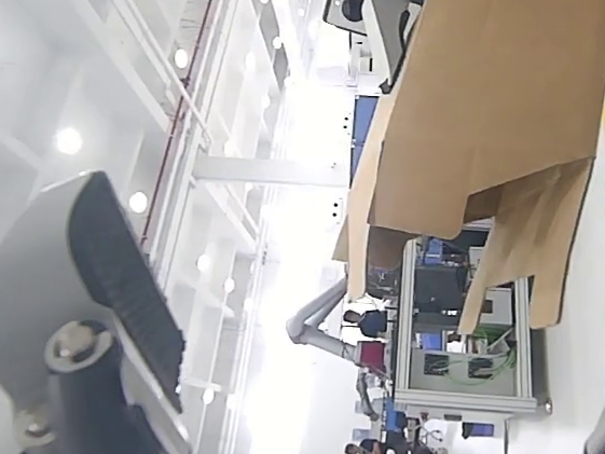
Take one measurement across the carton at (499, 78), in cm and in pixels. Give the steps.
Actual size ≈ 8.0 cm
Endpoints: (405, 58), (604, 102)
Size in pixels = √((604 − 405)² + (102 − 58)²) = 204 px
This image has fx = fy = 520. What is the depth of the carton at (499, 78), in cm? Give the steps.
Distance from the camera = focal length × actual size / size in pixels = 520 × 8.0 / 204 = 20.4 cm
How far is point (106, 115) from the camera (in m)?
5.922
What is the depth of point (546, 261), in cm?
17.8
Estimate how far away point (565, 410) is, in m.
2.631
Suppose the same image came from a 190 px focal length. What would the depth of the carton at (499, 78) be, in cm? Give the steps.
Distance from the camera = focal length × actual size / size in pixels = 190 × 8.0 / 204 = 7.5 cm
